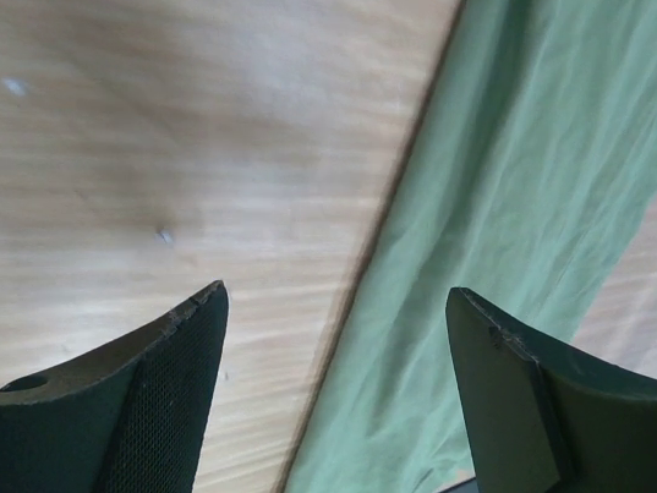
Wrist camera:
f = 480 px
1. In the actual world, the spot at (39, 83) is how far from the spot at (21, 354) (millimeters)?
90 millimeters
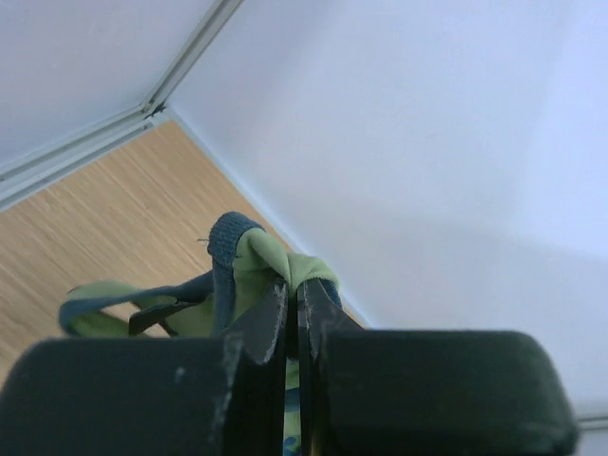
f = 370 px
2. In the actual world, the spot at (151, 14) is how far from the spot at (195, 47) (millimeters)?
195 millimeters
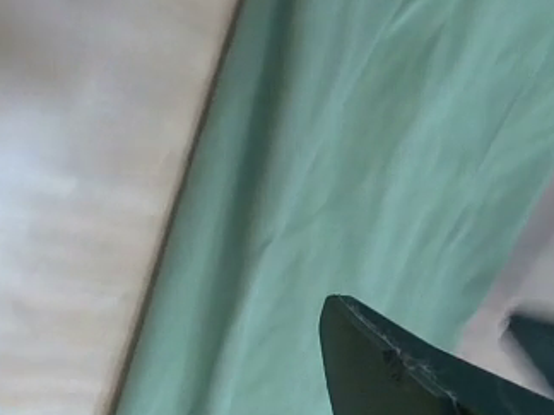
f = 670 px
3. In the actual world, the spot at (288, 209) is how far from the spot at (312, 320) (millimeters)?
68 millimeters
